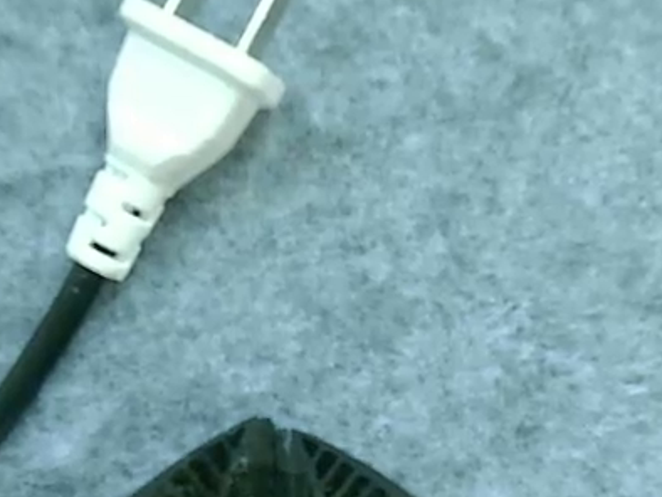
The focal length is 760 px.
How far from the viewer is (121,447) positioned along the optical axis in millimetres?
117

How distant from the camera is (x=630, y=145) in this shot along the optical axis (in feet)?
0.403

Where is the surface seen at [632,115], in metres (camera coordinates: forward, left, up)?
(0.123, -0.049, 0.021)

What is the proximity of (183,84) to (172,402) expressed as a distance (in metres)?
0.048

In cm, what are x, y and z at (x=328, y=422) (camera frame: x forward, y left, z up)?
(11.8, 0.0, -2.7)

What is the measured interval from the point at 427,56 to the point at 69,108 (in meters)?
0.057

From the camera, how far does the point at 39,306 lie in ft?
0.389

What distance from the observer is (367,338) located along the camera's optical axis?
119 mm

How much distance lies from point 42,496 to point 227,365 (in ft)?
0.114

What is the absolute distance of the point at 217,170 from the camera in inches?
4.78

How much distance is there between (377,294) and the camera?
120mm

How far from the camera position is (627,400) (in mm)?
119

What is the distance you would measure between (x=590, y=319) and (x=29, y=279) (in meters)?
0.089

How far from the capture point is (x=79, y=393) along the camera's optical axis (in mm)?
118

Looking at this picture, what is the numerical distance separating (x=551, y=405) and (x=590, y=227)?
0.096ft

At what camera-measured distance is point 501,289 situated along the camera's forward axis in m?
0.120

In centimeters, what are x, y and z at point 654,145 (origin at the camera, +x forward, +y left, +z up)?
(12.3, -5.2, 1.7)

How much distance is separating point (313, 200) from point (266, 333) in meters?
0.022
